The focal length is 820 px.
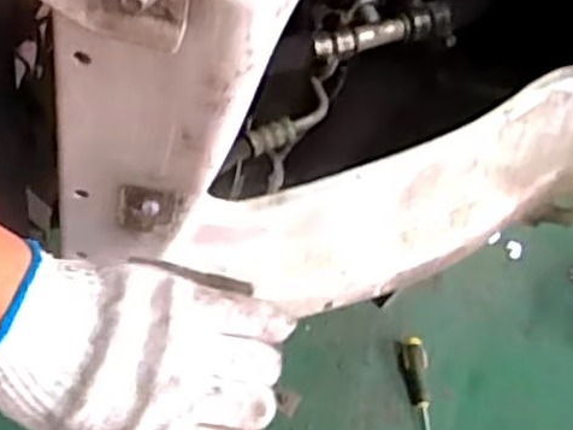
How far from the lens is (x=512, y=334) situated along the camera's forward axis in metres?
1.418

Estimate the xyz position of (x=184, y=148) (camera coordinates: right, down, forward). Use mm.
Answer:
(-50, -33, 402)

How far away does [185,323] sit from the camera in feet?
1.232

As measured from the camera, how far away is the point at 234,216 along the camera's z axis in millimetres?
522

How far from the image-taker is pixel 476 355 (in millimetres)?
1381

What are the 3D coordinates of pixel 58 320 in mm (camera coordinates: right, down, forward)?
(-100, 47, 354)

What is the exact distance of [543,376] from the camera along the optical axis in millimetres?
1387

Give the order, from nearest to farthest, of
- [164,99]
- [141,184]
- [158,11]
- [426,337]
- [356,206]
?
[158,11], [164,99], [141,184], [356,206], [426,337]

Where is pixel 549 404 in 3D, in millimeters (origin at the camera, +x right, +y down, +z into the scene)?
(402, 295, 1367)

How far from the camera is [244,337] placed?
401 mm

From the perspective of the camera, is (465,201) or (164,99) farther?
(465,201)

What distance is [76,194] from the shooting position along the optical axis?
447 mm

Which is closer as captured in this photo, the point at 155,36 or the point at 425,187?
the point at 155,36

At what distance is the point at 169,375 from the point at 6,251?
9.1cm

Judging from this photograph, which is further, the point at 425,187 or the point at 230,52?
the point at 425,187

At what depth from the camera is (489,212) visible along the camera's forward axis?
60.4 cm

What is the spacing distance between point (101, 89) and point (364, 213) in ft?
0.786

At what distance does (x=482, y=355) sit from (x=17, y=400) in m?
1.125

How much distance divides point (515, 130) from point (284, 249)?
17.6cm

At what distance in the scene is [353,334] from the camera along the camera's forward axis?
54.00 inches

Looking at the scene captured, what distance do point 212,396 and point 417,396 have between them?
100.7 cm

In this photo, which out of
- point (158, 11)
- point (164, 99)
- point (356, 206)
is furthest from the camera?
point (356, 206)

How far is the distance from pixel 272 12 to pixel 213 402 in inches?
6.87
